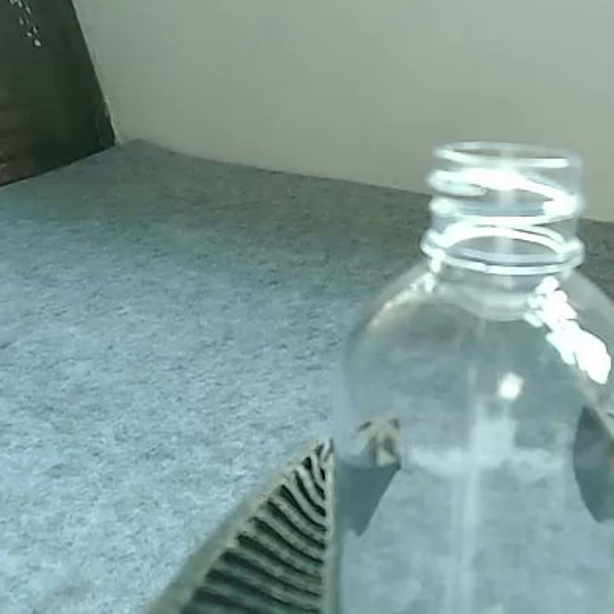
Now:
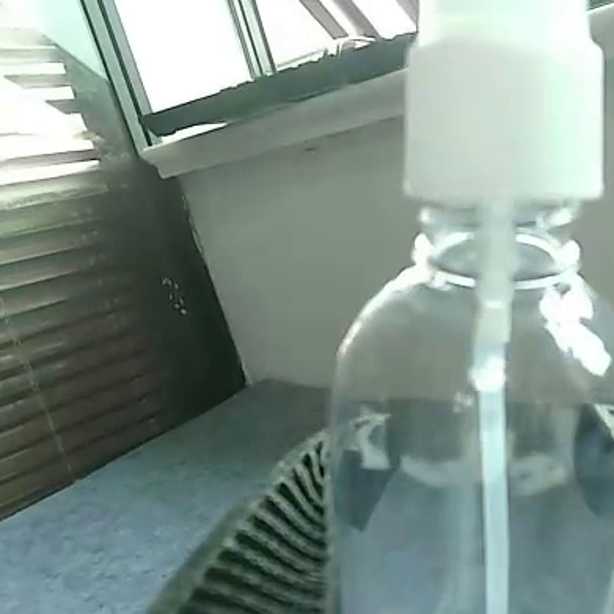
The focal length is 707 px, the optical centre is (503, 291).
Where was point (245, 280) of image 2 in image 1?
[117, 16]
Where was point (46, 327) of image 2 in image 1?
out of view
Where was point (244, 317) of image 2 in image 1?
[113, 63]
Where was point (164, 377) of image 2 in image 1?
[13, 118]
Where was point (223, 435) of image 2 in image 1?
[81, 193]
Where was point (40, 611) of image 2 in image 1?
out of view
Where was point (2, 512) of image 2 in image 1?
out of view
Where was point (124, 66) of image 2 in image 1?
out of view
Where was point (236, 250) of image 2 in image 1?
out of view
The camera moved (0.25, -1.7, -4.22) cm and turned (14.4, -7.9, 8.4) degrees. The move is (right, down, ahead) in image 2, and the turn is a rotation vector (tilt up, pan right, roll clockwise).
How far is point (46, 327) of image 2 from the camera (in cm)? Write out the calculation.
Same point in image 1: out of view, so can't triangulate
Depth ≈ 64.4 cm
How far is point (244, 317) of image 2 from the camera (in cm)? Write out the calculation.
Same point in image 1: (113, 63)
Lens distortion: small
Without the rotation = (113, 63) rotated by (-14.4, 7.9, -8.4) degrees = (230, 302)
Shift in y = 302 − 317 = -15 px
Pixels from centre = 302 − 291 = 11 px
Depth = (focal length × move down − pixels from centre × move ahead) ÷ shift = (707 × (-1.7) − 11 × (-4.22)) ÷ (-15) = (-1201.9 − (-46.42)) ÷ (-15) = -1155.48 ÷ (-15) = 77.0 cm
